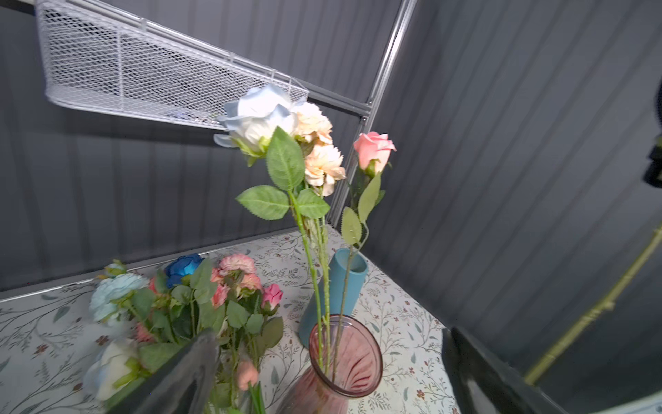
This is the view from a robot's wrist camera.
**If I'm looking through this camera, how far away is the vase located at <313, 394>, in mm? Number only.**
300

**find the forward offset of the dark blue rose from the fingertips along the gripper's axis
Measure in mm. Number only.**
255

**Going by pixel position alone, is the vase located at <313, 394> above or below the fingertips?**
below

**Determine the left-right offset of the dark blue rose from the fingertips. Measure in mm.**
left 260

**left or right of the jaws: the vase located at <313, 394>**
left

